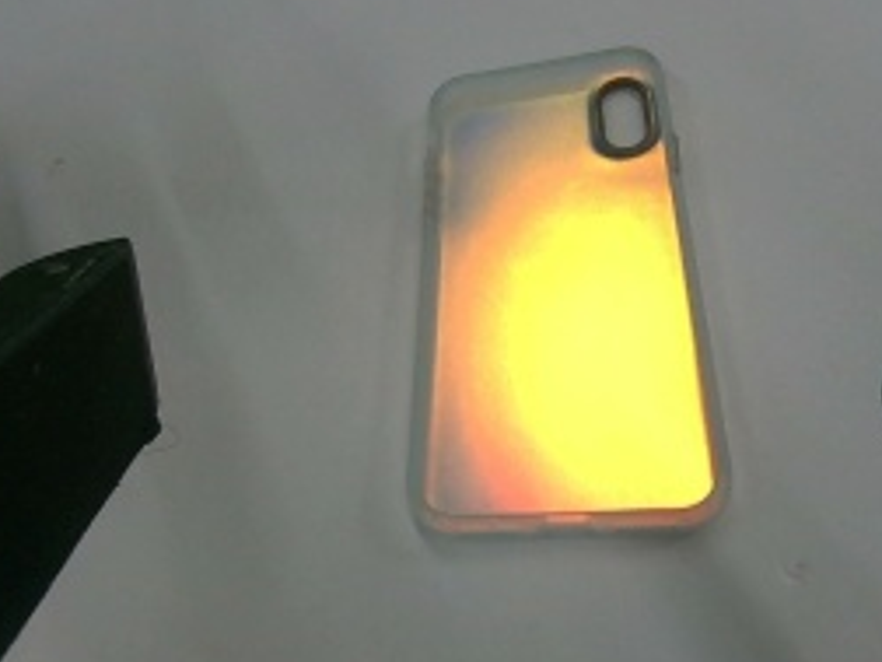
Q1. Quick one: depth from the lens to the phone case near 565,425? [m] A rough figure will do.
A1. ~0.19 m

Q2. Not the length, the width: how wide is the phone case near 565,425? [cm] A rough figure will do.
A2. ~7 cm

